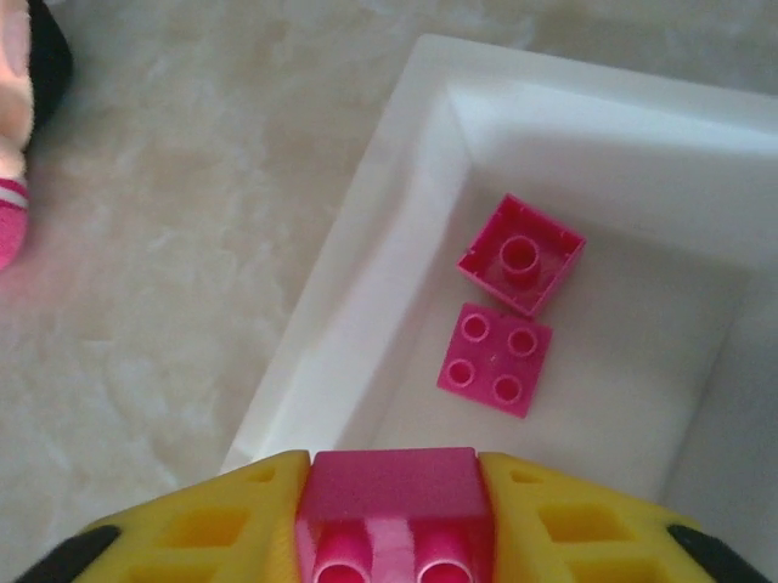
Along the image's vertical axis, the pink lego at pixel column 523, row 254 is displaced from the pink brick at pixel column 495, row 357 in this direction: up.
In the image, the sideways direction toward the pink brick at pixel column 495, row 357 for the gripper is right.
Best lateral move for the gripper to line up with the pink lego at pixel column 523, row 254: right.
